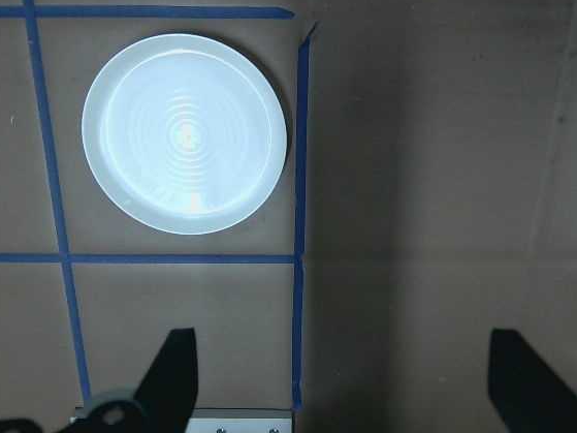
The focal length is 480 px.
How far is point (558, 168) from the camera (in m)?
0.452
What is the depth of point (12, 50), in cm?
42.0
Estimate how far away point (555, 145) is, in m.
0.445
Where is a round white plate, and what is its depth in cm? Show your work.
Position in the image: (183, 125)
Edges: (83, 134), (285, 134)
Size in the image = 285 - 83 = 202 px
Actual size ~ 18.2 cm
Distance from the camera = focal length * actual size / size in the image = 480 * 18.2 / 202 = 43.2 cm
